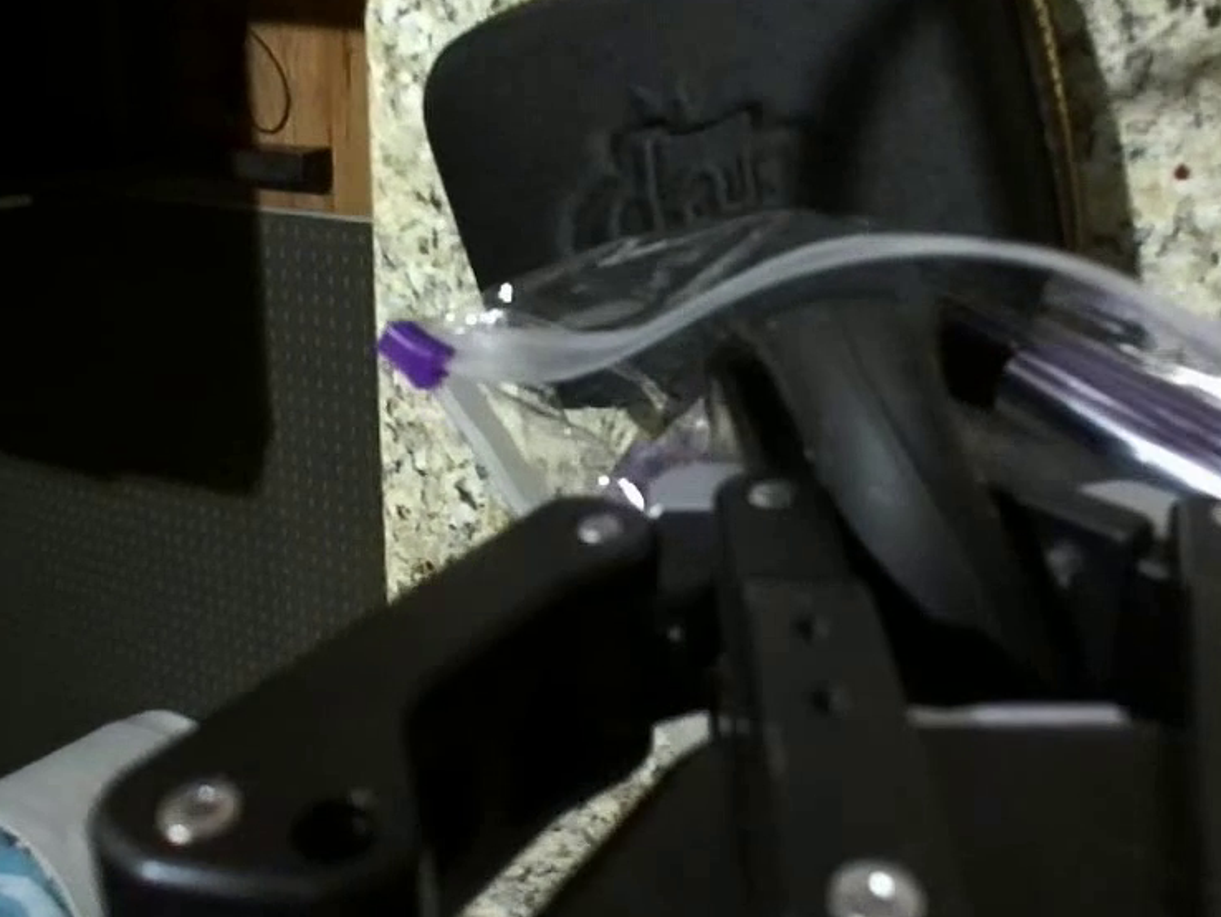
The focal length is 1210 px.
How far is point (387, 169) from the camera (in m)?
0.369
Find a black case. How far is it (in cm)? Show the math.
Pixel: (809, 67)
Endpoints: (424, 106), (1056, 58)
Span in the image = sqrt((1056 - 424)^2 + (106 - 58)^2) = 634 px
Actual span ≈ 13.7 cm
Distance = focal length * actual span / span in the image = 1210 * 13.7 / 634 = 26.1 cm
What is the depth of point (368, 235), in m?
1.526
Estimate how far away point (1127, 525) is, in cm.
12.3
